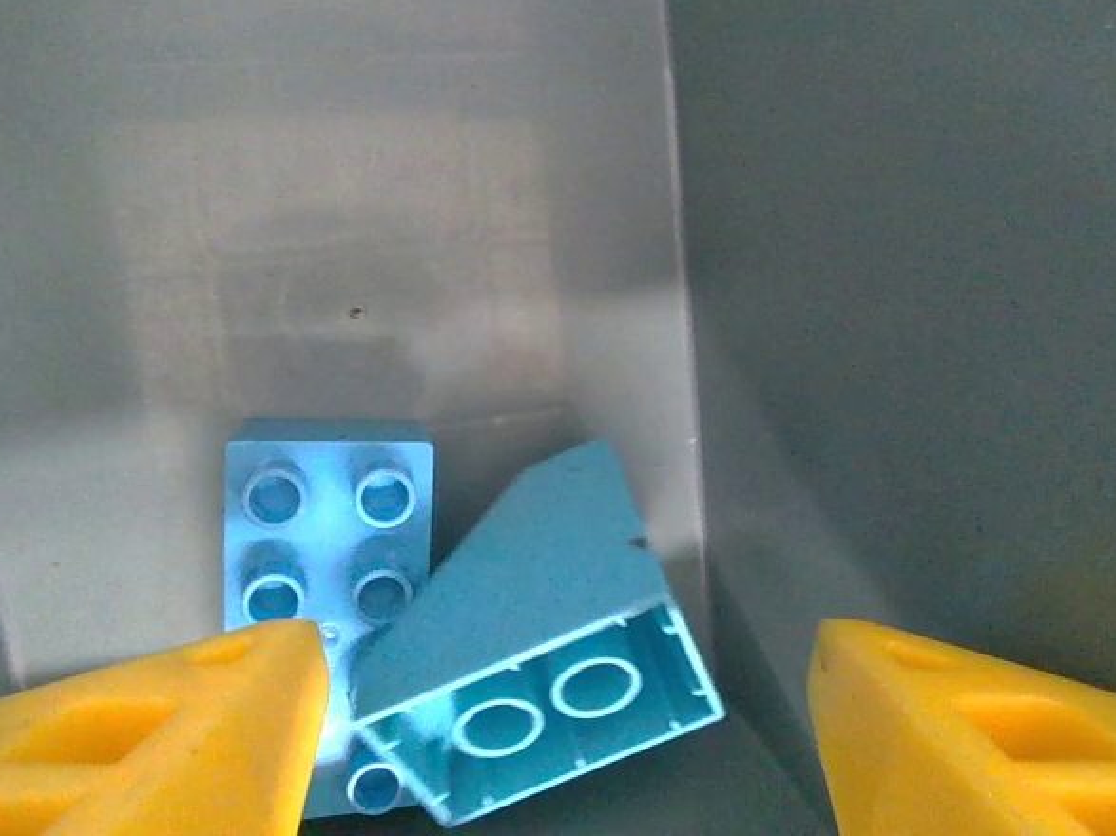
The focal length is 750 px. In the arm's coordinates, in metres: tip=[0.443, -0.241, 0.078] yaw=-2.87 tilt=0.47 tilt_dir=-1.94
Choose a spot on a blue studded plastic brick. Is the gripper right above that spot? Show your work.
Blue studded plastic brick: pixel (540, 664)
Where the gripper would land: (542, 624)
Gap right in the picture ≈ 0.002 m
Gap up in the picture ≈ -0.009 m
Picture right, in the arm's axes = (cos(yaw), sin(yaw)) = (cos(-2.87), sin(-2.87)) = (-0.963, -0.268)
Picture up, in the arm's axes = (-sin(yaw), cos(yaw)) = (0.268, -0.963)
Move = gap right × picture right + gap up × picture up = 0.002 × (-0.963, -0.268) + (-0.009) × (0.268, -0.963) = (-0.004, 0.008) m
Target = tip + move = (0.443, -0.241) + (-0.004, 0.008) = (0.439, -0.233) m
Distance to move = √((-0.004)² + 0.008²) = 0.009 m
Lined up (within 0.02 m)? 0.009 < 0.02, so yes
